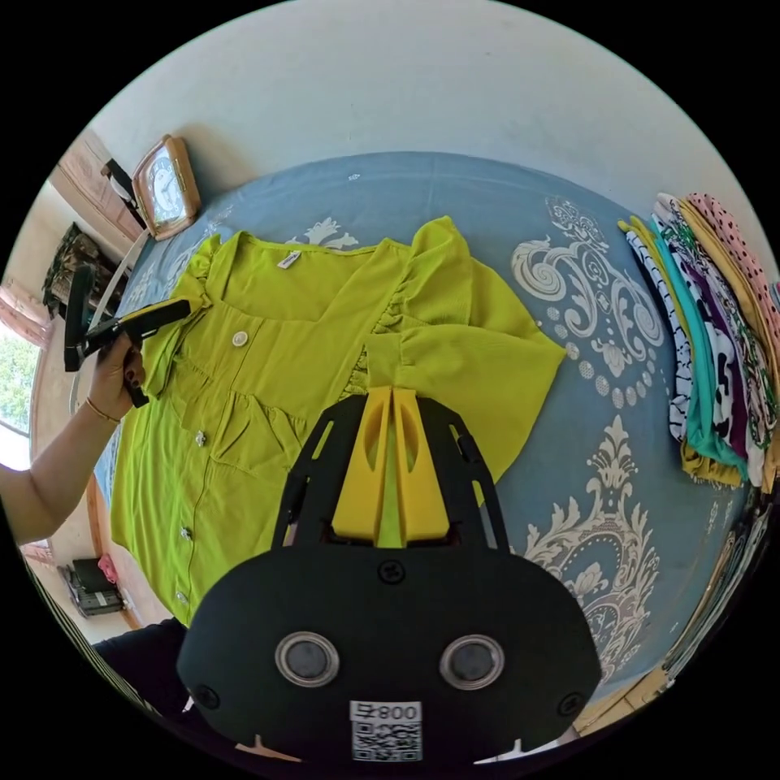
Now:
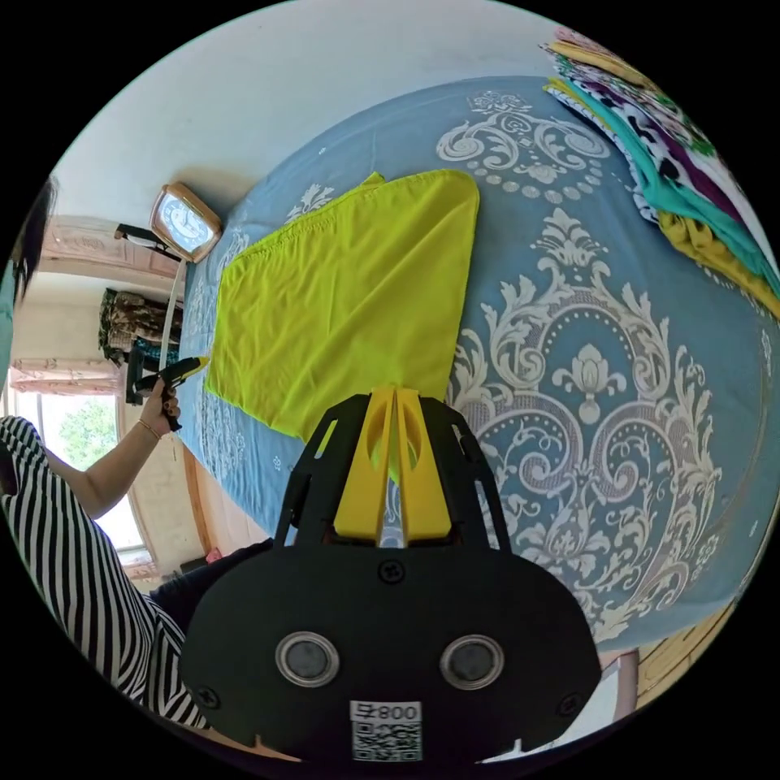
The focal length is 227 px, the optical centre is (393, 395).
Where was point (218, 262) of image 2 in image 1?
[177, 255]
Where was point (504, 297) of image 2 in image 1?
[549, 518]
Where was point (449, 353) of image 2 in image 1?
hidden
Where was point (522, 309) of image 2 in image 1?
[560, 533]
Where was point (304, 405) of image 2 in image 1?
hidden
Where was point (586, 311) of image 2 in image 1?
[604, 534]
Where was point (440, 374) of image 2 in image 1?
hidden
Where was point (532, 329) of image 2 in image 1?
[560, 551]
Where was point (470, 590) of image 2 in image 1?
on the gripper
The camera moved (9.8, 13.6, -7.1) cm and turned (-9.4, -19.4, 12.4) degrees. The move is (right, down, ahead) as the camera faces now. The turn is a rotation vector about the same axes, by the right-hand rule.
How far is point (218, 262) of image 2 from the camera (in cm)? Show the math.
In image 1: (177, 255)
Lens distortion: too large to triangulate
Depth by eye ≈ 58.5 cm
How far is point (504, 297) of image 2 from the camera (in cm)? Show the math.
In image 1: (549, 518)
Lens distortion: too large to triangulate
Depth by eye ≈ 17.9 cm
